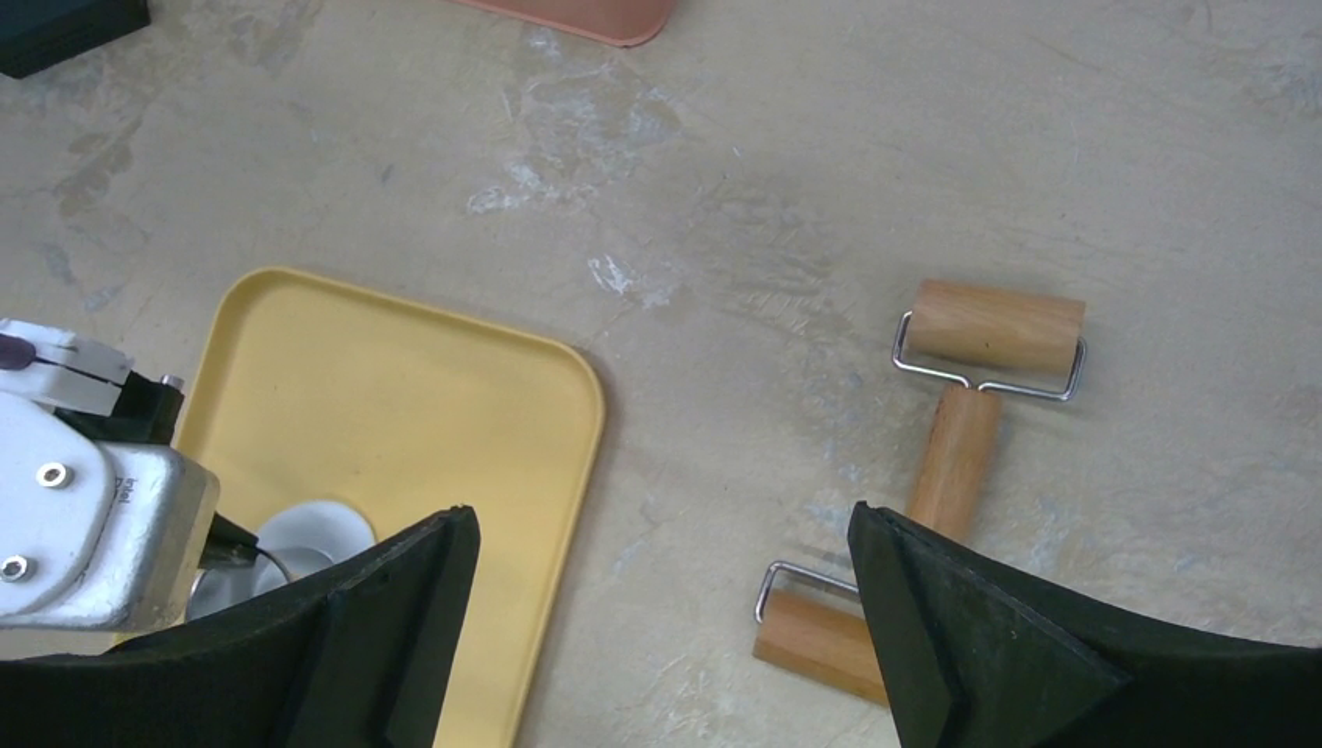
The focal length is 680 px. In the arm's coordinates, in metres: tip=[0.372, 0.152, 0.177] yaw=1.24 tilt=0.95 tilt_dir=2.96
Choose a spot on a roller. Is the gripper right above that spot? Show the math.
Roller: pixel (975, 326)
Where the gripper would land: (739, 485)
Gap right in the image ≈ 0.097 m
Gap up in the image ≈ 0.063 m
Image right, in the arm's axes = (cos(yaw), sin(yaw)) = (cos(1.24), sin(1.24)) = (0.325, 0.946)
Image up, in the arm's axes = (-sin(yaw), cos(yaw)) = (-0.946, 0.325)
Move = gap right · image right + gap up · image up = 0.097 · (0.325, 0.946) + 0.063 · (-0.946, 0.325) = (-0.028, 0.112) m
Goal = tip + move = (0.372, 0.152) + (-0.028, 0.112) = (0.344, 0.264) m
Distance to move = √((-0.028)² + 0.112²) = 0.115 m
Lined up (within 0.02 m)? 0.115 ≥ 0.02, so no
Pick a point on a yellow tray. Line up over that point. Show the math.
Yellow tray: pixel (378, 404)
Where the gripper would land: (739, 485)
Gap right in the image ≈ -0.183 m
Gap up in the image ≈ 0.040 m
Image right, in the arm's axes = (cos(yaw), sin(yaw)) = (cos(1.24), sin(1.24)) = (0.325, 0.946)
Image up, in the arm's axes = (-sin(yaw), cos(yaw)) = (-0.946, 0.325)
Move = gap right · image right + gap up · image up = -0.183 · (0.325, 0.946) + 0.040 · (-0.946, 0.325) = (-0.097, -0.160) m
Goal = tip + move = (0.372, 0.152) + (-0.097, -0.160) = (0.275, -0.008) m
Distance to move = √((-0.097)² + (-0.160)²) = 0.187 m
Already lined up (within 0.02 m)? 0.187 ≥ 0.02, so no
